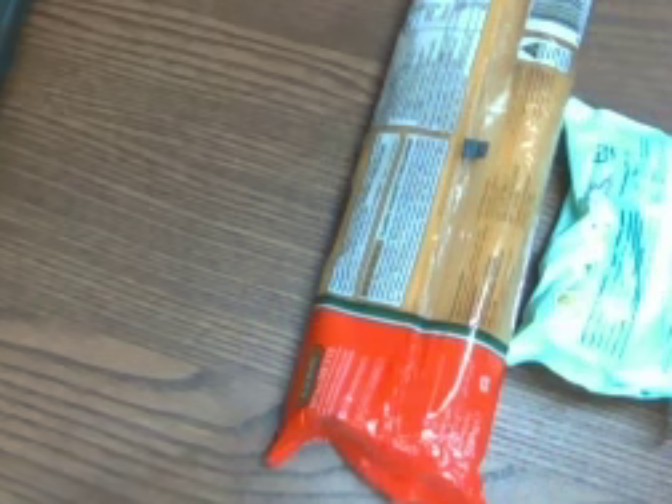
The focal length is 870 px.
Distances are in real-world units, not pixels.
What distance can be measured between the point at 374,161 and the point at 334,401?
10.3 centimetres

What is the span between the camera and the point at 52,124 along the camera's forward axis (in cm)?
39.4

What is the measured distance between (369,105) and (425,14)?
47mm

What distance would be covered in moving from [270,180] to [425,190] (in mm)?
74

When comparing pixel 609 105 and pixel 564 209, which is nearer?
pixel 564 209

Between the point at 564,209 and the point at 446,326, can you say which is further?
the point at 564,209

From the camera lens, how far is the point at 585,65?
1.357 feet

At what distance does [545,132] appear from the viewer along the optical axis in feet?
1.193

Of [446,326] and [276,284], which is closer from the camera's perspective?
[446,326]

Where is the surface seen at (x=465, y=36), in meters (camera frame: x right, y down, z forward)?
(0.053, -0.091, 0.372)

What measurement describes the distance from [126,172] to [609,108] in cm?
22.1

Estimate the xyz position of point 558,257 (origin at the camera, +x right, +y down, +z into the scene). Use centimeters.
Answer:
(8.9, 0.2, 36.2)

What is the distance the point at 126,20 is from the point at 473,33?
164 mm

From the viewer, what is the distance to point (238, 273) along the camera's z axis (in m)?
0.378

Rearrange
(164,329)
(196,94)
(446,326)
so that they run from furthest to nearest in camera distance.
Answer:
1. (196,94)
2. (164,329)
3. (446,326)

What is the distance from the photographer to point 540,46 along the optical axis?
0.364 meters

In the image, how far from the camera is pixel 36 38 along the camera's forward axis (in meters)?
0.406

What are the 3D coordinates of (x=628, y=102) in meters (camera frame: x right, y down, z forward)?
(0.131, -0.068, 0.409)

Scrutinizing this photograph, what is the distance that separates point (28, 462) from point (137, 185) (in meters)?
0.130

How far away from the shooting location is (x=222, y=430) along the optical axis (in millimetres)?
359

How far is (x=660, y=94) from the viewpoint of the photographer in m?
0.411

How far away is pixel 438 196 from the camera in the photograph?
1.162ft

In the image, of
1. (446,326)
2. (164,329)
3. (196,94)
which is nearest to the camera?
(446,326)
